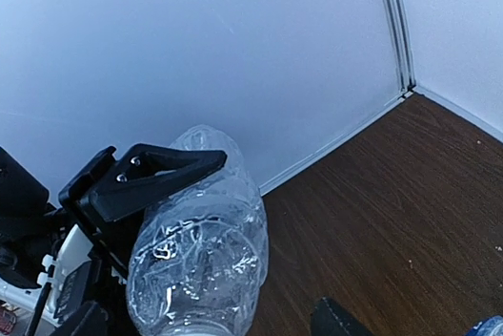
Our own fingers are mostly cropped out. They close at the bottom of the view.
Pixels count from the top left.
The Euclidean distance from the gripper fingertips to the bottle seen at (200, 256) is 0.035 metres.
